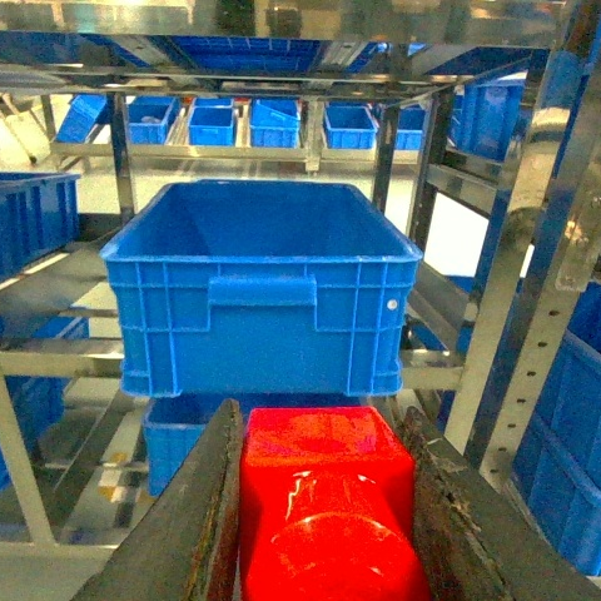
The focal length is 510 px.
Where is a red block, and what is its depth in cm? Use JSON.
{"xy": [326, 502], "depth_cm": 7.4}
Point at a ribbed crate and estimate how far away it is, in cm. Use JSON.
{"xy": [262, 294], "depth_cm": 49.2}
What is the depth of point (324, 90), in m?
0.950
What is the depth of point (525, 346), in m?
0.697
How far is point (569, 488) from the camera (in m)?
0.764
